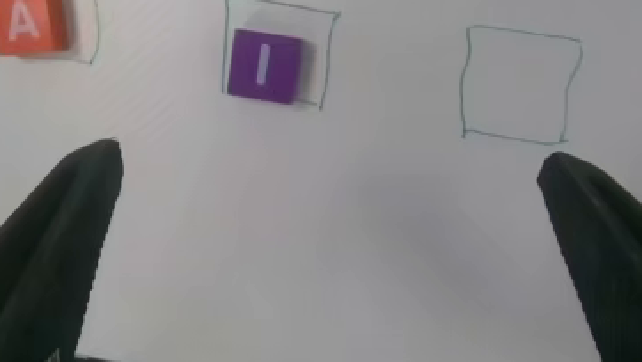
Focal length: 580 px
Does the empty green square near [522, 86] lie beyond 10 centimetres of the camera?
Yes.
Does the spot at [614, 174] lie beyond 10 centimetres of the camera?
Yes.
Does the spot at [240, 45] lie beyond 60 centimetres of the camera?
No.
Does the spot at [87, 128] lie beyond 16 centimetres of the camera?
Yes.
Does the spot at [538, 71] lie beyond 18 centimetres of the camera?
Yes.
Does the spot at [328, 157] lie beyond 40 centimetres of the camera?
No.
